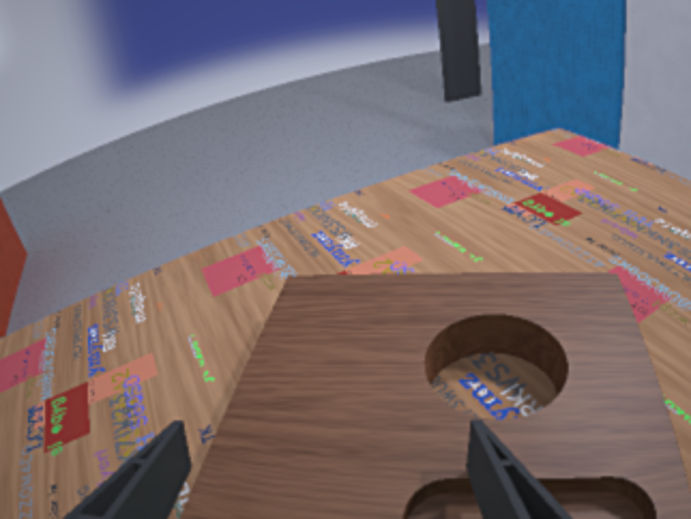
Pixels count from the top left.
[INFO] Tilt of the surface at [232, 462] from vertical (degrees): 90 degrees
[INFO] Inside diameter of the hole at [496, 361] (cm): 5 cm
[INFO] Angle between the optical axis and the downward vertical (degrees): 58 degrees
